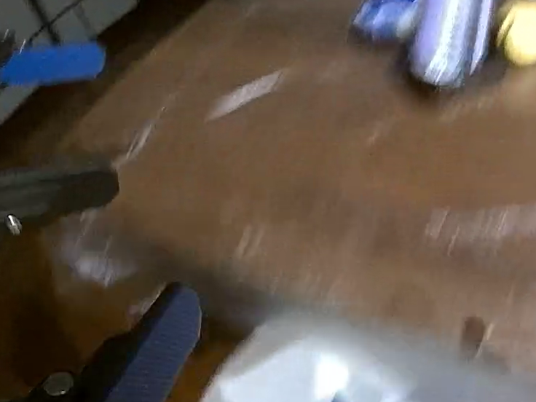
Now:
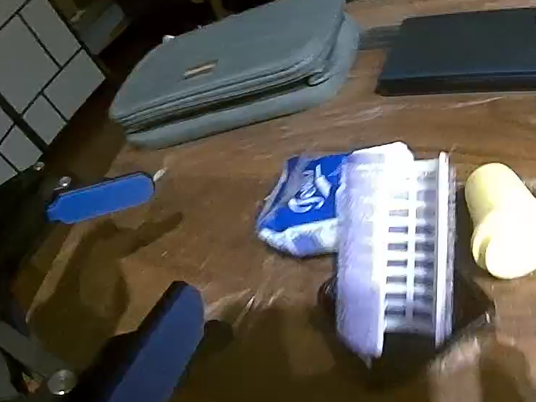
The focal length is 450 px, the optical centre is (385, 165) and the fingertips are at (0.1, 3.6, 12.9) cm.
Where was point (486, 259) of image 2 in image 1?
[506, 41]
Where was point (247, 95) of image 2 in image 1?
out of view
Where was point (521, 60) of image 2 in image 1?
out of view
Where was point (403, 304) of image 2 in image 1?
[454, 53]
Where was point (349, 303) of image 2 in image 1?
[422, 40]
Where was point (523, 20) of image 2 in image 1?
out of view
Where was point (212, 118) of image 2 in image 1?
out of view
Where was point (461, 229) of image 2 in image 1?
[494, 22]
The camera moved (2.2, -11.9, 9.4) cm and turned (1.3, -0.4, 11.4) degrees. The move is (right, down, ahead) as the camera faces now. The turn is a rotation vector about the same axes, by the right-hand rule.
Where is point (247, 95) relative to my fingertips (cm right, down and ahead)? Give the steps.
In image 1: out of view, so can't triangulate
Depth ~ 29.6 cm
Right of the camera ~ -9.4 cm
Down from the camera ~ -4.8 cm
From the fingertips = (right, down, depth) - fingertips = (-9.4, -4.8, 29.6) - (0.1, 3.6, 12.9) = (-9.5, -8.4, 16.7) cm
Would closing now pinch that exact spot? no
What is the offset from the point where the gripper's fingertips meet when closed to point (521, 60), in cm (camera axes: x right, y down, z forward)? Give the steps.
In image 1: out of view, so can't triangulate
Depth ~ 24.7 cm
Right of the camera ~ 7.9 cm
Down from the camera ~ -6.1 cm
From the fingertips = (right, down, depth) - fingertips = (7.9, -6.1, 24.7) - (0.1, 3.6, 12.9) = (7.8, -9.7, 11.8) cm
Would closing now pinch that exact spot? no
